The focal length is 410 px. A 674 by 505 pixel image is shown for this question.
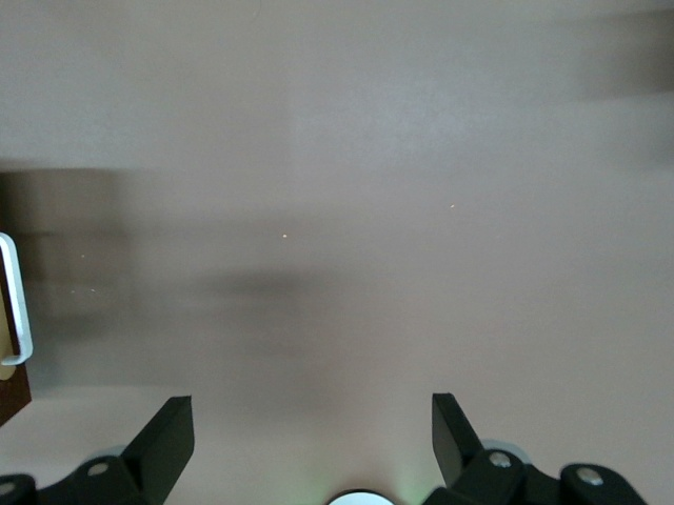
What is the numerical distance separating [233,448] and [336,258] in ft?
1.230

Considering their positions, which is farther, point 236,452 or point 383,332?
point 236,452

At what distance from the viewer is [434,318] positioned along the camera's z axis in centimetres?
61.9

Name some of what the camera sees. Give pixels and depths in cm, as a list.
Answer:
- handle (16, 305): 48.5 cm

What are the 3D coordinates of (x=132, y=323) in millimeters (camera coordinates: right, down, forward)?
(-325, 109, 635)

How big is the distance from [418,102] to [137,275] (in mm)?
482

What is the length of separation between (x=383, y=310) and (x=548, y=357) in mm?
267

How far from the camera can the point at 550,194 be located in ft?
1.874

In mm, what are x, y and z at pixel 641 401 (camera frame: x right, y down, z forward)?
(478, 233, 639)

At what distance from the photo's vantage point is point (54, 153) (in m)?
0.578

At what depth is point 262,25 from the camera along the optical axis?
53.4 cm

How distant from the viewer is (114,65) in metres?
0.550

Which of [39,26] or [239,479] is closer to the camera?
[39,26]

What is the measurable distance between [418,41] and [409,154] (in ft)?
0.475

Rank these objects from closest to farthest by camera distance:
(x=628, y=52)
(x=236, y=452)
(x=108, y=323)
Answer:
(x=628, y=52)
(x=108, y=323)
(x=236, y=452)

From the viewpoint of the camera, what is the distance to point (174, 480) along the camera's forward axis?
0.132 meters

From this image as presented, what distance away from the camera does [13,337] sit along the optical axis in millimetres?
513

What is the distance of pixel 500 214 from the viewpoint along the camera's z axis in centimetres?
58.0
